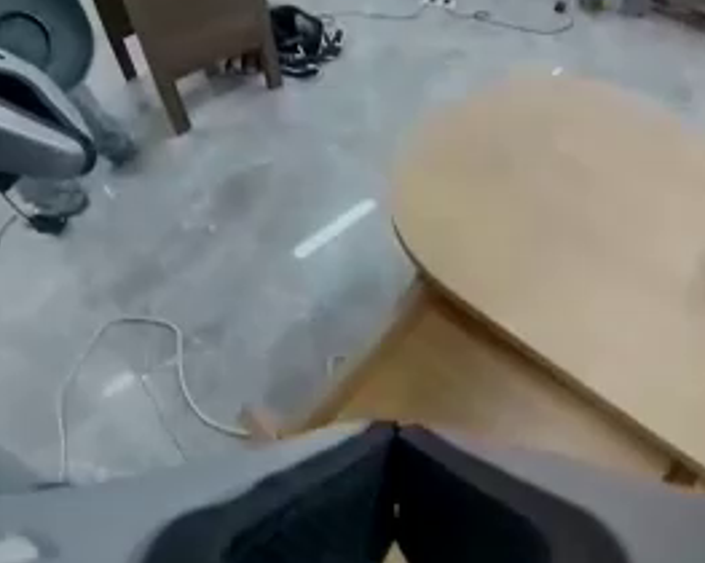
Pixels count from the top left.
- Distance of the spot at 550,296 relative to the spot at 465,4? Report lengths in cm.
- 234.8 cm
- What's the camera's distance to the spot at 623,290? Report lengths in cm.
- 34.3 cm
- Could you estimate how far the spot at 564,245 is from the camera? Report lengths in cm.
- 38.1 cm
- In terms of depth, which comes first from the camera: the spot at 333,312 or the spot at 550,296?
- the spot at 550,296
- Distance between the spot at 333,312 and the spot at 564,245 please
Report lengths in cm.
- 59.8 cm
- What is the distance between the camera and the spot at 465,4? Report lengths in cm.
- 197.5 cm
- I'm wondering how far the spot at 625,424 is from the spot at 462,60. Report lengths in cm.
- 163.1 cm
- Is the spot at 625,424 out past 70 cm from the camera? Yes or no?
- no
